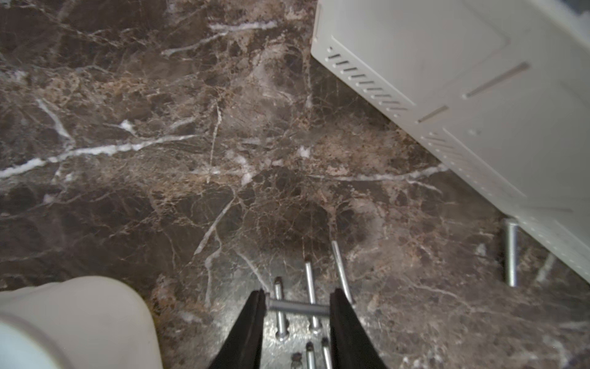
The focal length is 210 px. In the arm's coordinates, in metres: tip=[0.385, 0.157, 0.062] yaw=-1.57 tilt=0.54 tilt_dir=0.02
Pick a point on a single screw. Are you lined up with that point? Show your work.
Single screw: pixel (298, 308)
Where the gripper would land: (294, 269)
Offset right in the image ≈ 0.003 m
Offset up in the image ≈ -0.024 m
Image right, in the arm's axes = (cos(yaw), sin(yaw)) = (cos(-1.57), sin(-1.57)) = (0.001, -1.000)
Image up, in the arm's axes = (-sin(yaw), cos(yaw)) = (1.000, 0.001)
Move = offset right · image right + offset up · image up = 0.003 · (0.001, -1.000) + (-0.024) · (1.000, 0.001) = (-0.024, -0.003) m
Target = tip + move = (0.385, 0.157) + (-0.024, -0.003) = (0.361, 0.154) m
Length of the move = √((-0.024)² + (-0.003)²) = 0.024 m
Lined up (within 0.02 m)? 0.024 ≥ 0.02, so no
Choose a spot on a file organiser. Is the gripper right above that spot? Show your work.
File organiser: pixel (463, 79)
Where the gripper would land: (294, 269)
Offset right in the image ≈ 0.071 m
Offset up in the image ≈ 0.093 m
Image right, in the arm's axes = (cos(yaw), sin(yaw)) = (cos(-1.57), sin(-1.57)) = (0.001, -1.000)
Image up, in the arm's axes = (-sin(yaw), cos(yaw)) = (1.000, 0.001)
Move = offset right · image right + offset up · image up = 0.071 · (0.001, -1.000) + 0.093 · (1.000, 0.001) = (0.093, -0.071) m
Target = tip + move = (0.385, 0.157) + (0.093, -0.071) = (0.478, 0.086) m
Length of the move = √(0.093² + (-0.071)²) = 0.117 m
Lined up (within 0.02 m)? 0.117 ≥ 0.02, so no
